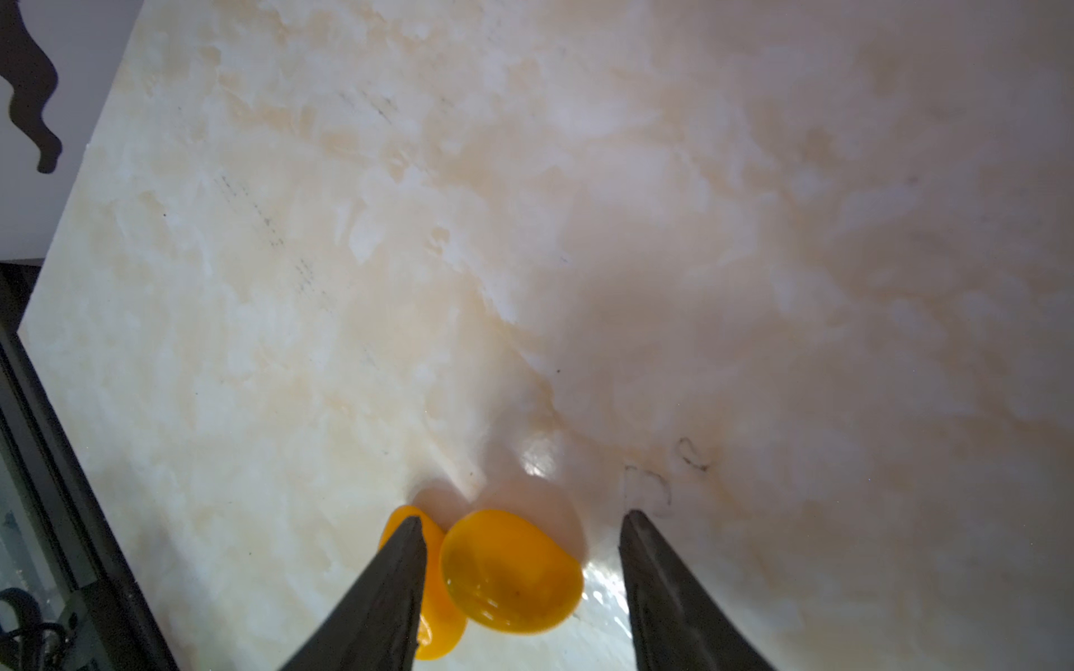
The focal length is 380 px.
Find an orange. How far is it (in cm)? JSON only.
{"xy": [512, 579], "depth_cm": 9.3}
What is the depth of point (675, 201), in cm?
9.7
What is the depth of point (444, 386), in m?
0.12
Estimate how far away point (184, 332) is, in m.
0.17
